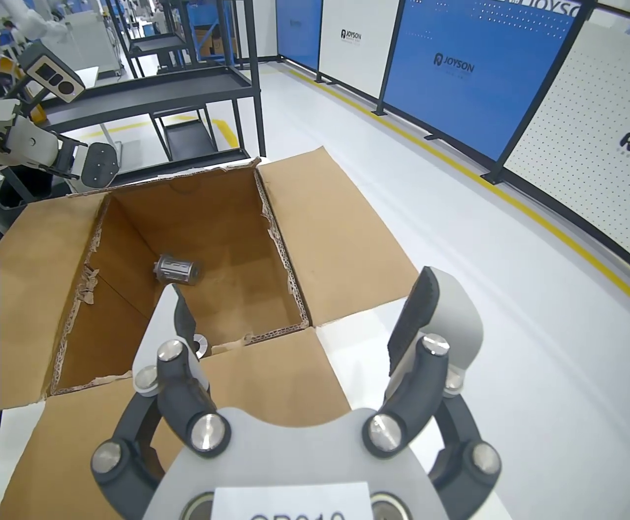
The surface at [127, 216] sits 38.9 cm from the camera.
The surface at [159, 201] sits 38.9 cm from the camera.
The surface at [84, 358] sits 23.2 cm from the camera.
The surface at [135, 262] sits 38.1 cm from the camera.
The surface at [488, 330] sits 103.1 cm from the camera.
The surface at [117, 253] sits 33.7 cm from the camera.
